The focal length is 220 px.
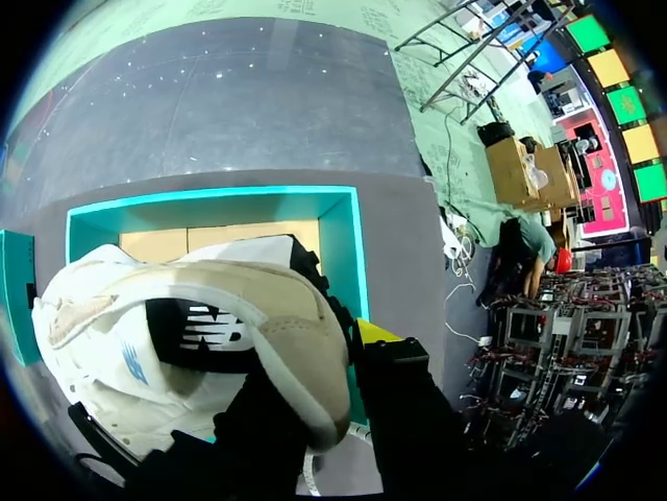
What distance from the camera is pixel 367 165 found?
129.1 centimetres

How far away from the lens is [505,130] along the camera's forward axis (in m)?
1.514

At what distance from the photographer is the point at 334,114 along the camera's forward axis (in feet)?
4.097

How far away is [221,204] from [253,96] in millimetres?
1292

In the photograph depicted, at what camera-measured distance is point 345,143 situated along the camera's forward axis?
125.3 cm

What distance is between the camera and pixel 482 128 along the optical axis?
1.748 meters

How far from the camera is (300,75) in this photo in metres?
1.205

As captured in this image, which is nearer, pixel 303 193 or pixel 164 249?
pixel 303 193

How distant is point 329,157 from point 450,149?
1.088 metres

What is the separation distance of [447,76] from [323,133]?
1.885 metres

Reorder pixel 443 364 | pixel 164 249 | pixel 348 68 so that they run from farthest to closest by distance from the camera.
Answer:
pixel 348 68 → pixel 443 364 → pixel 164 249

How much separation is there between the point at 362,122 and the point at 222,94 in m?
0.938

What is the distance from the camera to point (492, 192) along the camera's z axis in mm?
1731

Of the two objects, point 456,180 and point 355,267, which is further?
point 456,180

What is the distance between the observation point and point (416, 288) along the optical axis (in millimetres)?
420

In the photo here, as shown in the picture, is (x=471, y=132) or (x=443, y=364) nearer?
(x=443, y=364)

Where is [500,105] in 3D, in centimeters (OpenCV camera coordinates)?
(241.6, -199.9, 215.8)

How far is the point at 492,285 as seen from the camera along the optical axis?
5.118 ft

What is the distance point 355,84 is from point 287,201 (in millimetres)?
1577

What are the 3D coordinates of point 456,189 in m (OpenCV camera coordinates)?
(0.936, -0.402, 1.537)

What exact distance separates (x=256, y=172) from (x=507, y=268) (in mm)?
2065

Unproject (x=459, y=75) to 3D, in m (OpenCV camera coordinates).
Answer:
(1.504, -2.051, 1.872)

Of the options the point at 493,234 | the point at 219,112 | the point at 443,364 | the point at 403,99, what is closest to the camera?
the point at 443,364
